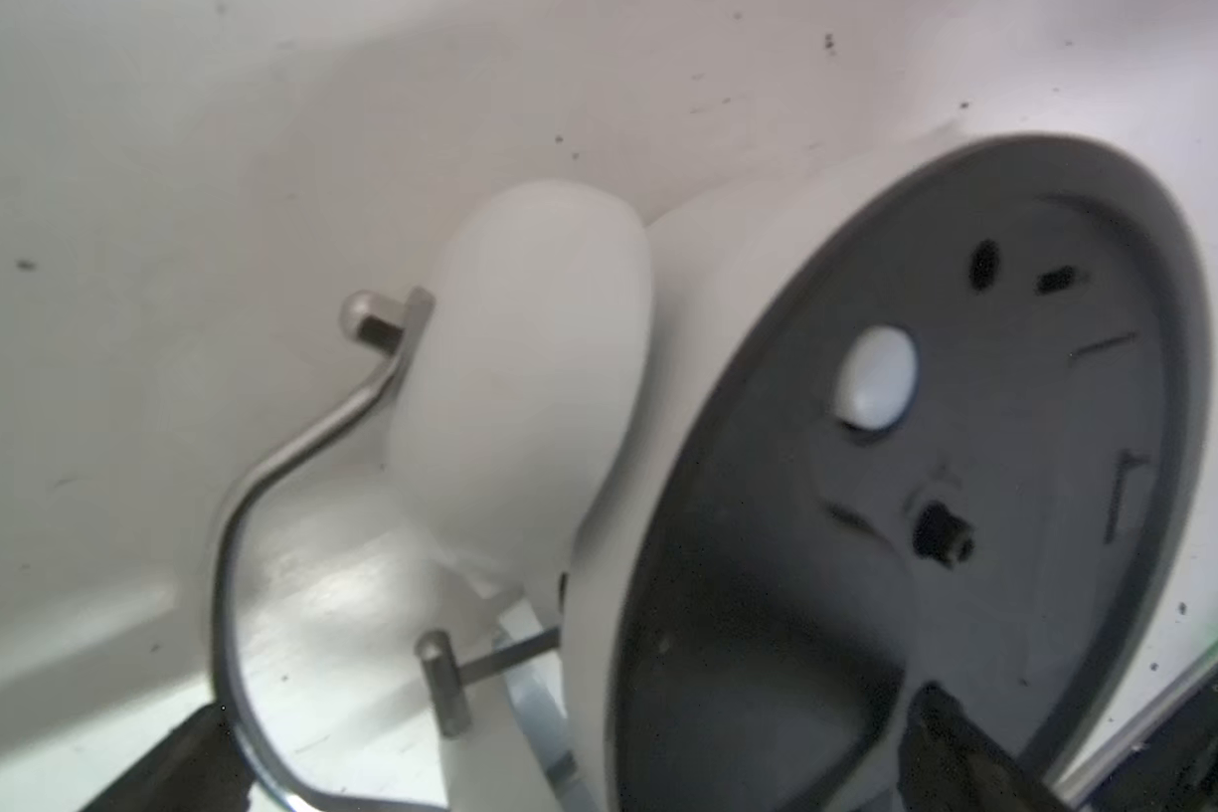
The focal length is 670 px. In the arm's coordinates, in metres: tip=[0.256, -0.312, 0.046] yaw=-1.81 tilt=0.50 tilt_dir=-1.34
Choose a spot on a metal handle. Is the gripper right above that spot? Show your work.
Metal handle: at (358, 810)
Where the gripper would land: (491, 593)
Offset right in the image ≈ -0.027 m
Offset up in the image ≈ -0.036 m
Image right, in the arm's axes = (cos(yaw), sin(yaw)) = (cos(-1.81), sin(-1.81)) = (-0.237, -0.972)
Image up, in the arm's axes = (-sin(yaw), cos(yaw)) = (0.972, -0.237)
Move = offset right · image right + offset up · image up = -0.027 · (-0.237, -0.972) + (-0.036) · (0.972, -0.237) = (-0.029, 0.035) m
New position = tip + move = (0.256, -0.312) + (-0.029, 0.035) = (0.227, -0.277) m
Distance to move = √((-0.029)² + 0.035²) = 0.045 m
Lined up (within 0.02 m)? 0.045 ≥ 0.02, so no
